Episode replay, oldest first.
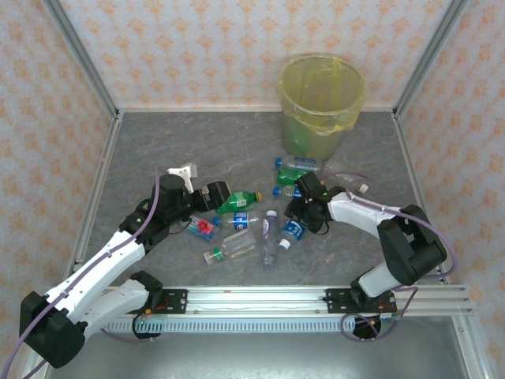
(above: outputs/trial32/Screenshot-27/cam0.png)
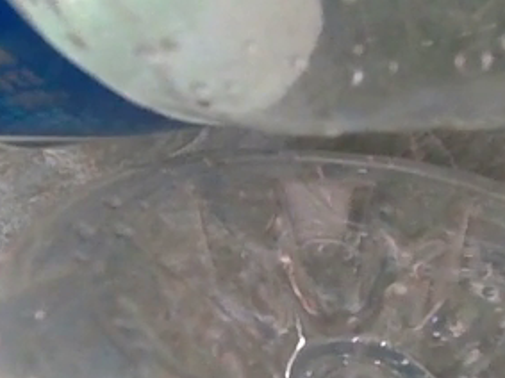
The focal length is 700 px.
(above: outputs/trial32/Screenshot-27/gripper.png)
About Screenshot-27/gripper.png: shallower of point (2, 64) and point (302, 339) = Point (2, 64).
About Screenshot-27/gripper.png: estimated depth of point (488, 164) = 80 millimetres.
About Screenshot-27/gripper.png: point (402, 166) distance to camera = 82 millimetres.
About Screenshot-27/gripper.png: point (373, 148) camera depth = 86 millimetres.
